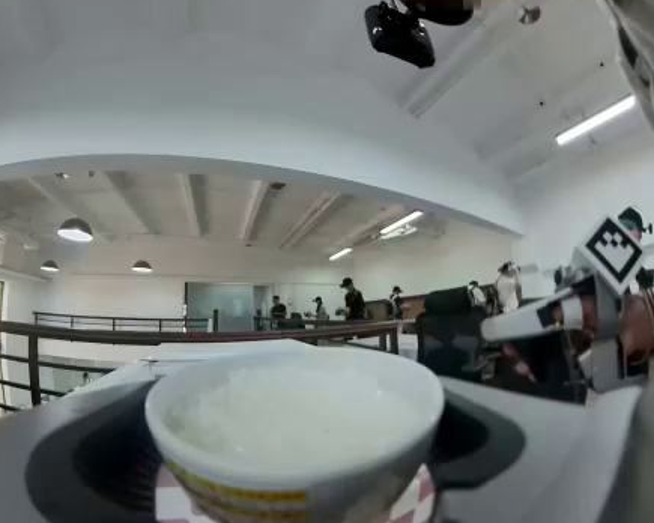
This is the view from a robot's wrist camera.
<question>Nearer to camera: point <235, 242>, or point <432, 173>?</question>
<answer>Point <432, 173>.</answer>
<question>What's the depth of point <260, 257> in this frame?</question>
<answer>About 6.35 meters.</answer>
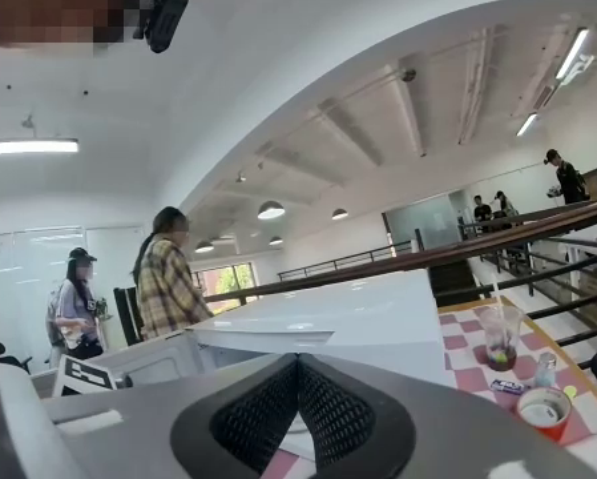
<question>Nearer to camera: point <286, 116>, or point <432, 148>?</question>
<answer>Point <286, 116>.</answer>
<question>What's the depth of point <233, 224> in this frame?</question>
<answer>About 5.79 meters.</answer>
